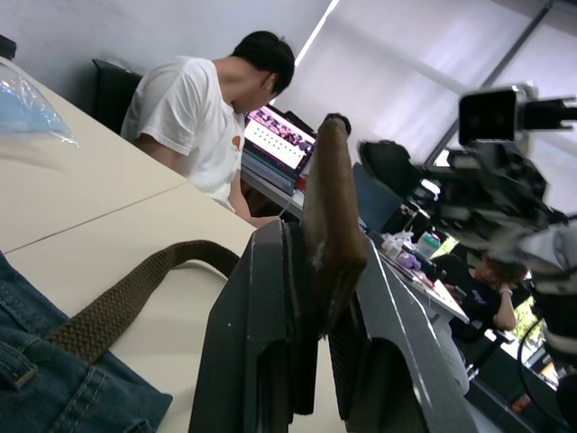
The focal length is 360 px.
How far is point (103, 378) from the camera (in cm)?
19.2
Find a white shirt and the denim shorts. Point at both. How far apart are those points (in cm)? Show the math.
White shirt: pixel (178, 107), depth ≈ 87.7 cm
Denim shorts: pixel (55, 392), depth ≈ 17.1 cm
Gap in the image plane ≈ 38.7 cm
Depth gap = 87.7 - 17.1 = 70.6 cm
Straight-line distance = sqrt(gap in the image plane^2 + depth gap^2) = sqrt(38.7^2 + 70.6^2) = 80.5 cm
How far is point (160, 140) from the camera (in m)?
0.860
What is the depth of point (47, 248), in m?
0.288
